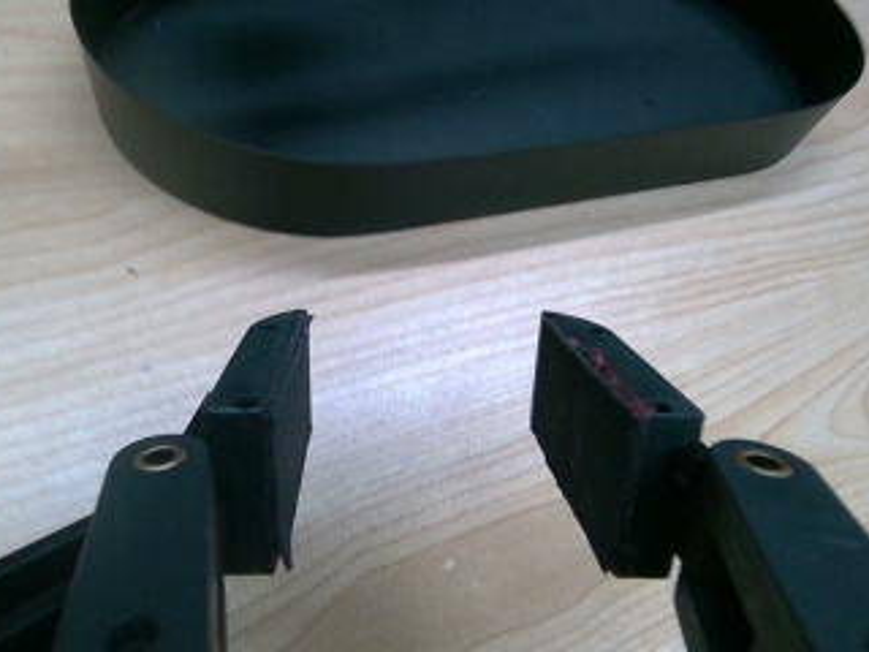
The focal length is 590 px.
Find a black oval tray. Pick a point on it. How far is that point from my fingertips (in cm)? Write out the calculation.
Where the fingertips would meet: at (417, 365), depth: about 11.4 cm
Black oval tray: at (324, 115), depth: about 20.5 cm
Ahead = object depth - fingertip depth = 20.5 - 11.4 = 9.1 cm
Right of the fingertips: about -2.4 cm
Down from the fingertips: about -8.1 cm
Distance = sqrt(ahead^2 + right^2 + down^2) = sqrt(9.1^2 + (-2.4)^2 + (-8.1)^2) = 12.4 cm
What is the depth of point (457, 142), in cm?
20.7
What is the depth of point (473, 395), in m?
0.155
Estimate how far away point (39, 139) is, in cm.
18.2
